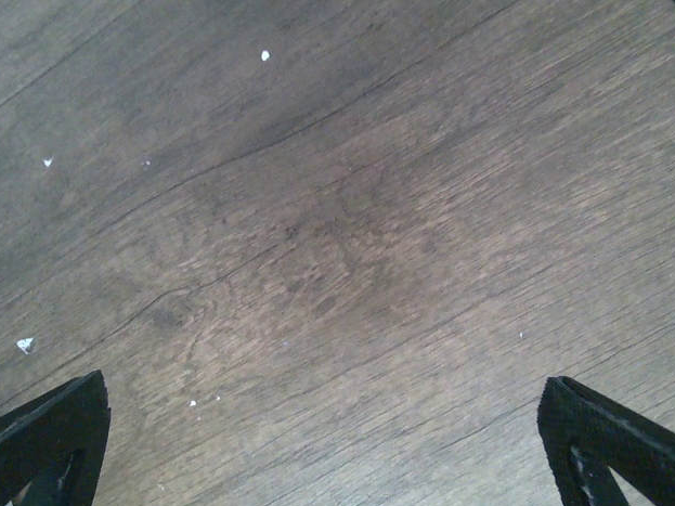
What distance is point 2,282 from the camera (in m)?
0.197

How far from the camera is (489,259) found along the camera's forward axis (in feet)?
0.570

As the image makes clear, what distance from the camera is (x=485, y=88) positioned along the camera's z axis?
177 mm

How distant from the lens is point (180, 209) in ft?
0.620

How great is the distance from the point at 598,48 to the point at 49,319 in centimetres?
26.8

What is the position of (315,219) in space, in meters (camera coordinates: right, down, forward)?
(-0.009, -0.014, 0.182)

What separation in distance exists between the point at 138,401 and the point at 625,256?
0.706ft

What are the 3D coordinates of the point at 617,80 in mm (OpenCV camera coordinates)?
(114, -70, 171)

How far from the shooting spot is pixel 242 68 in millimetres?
189

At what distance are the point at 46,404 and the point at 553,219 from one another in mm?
175

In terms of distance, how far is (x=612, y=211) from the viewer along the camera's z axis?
0.556ft

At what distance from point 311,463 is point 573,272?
134 mm

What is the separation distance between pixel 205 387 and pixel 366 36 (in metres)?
0.169

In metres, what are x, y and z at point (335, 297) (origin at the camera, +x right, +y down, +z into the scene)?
(-0.001, 0.019, 0.180)

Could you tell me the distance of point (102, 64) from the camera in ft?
0.644

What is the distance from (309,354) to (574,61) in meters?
0.165

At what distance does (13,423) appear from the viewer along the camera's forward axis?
0.225 feet

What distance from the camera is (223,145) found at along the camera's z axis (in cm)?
18.8
